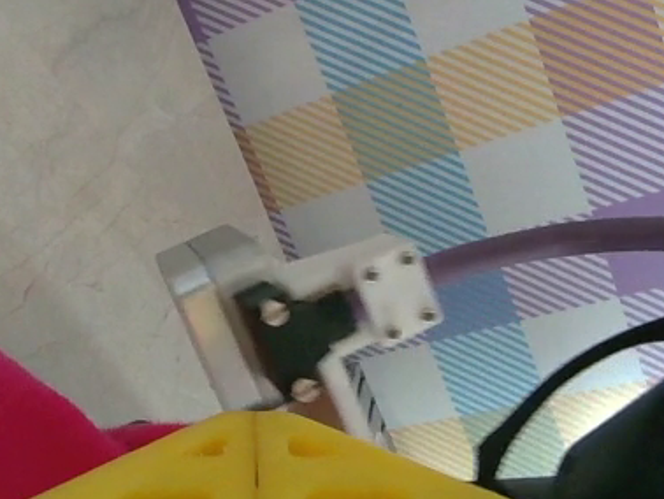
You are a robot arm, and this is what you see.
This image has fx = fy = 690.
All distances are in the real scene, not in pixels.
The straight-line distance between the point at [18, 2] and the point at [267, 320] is 0.28 m.
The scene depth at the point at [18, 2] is 0.34 m.
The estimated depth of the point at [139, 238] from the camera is 0.39 m.
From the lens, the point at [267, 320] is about 0.15 m away.
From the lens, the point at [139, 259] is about 0.39 m away.
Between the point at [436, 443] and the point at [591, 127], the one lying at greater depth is the point at [436, 443].
